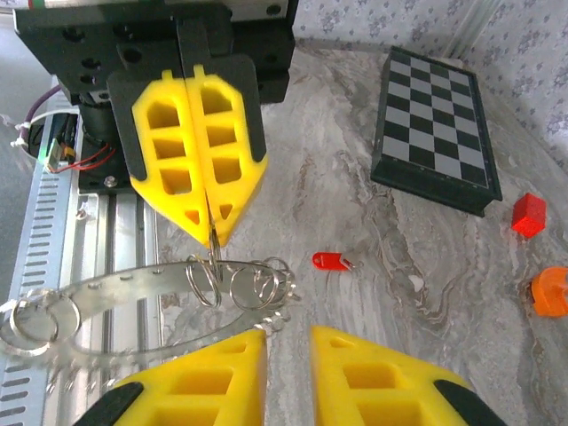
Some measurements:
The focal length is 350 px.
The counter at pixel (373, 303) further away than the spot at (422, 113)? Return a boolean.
false

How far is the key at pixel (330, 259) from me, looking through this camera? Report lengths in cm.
40.6 centimeters, roughly.

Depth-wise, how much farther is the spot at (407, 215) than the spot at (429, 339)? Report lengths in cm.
The spot at (407, 215) is farther by 10.5 centimeters.

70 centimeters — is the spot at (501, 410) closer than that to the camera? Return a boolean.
true

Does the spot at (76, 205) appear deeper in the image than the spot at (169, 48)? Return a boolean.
true

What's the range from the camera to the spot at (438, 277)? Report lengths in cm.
Somewhere near 42.7 centimeters.

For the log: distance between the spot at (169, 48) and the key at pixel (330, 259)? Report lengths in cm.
Around 31.7 centimeters, point to point.

